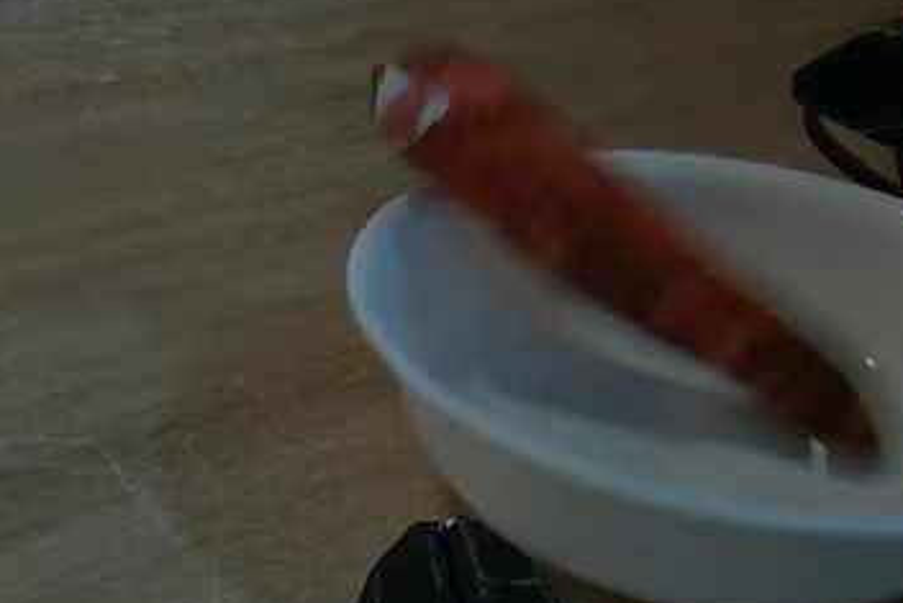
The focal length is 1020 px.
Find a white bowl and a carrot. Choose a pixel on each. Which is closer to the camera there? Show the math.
White bowl: at (445, 298), depth ≈ 25.4 cm
Carrot: at (496, 150), depth ≈ 22.9 cm
Comparison: 22.9 < 25.4
Closer: carrot
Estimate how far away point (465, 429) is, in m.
0.177
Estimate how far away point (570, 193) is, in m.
0.229
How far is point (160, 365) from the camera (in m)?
0.273
